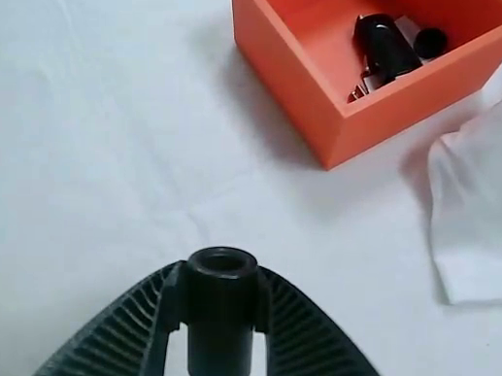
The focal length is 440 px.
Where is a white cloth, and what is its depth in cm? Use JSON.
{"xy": [487, 213], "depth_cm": 19.6}
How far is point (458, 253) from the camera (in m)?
0.201
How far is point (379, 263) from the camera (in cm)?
20.4
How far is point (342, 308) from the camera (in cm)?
19.9
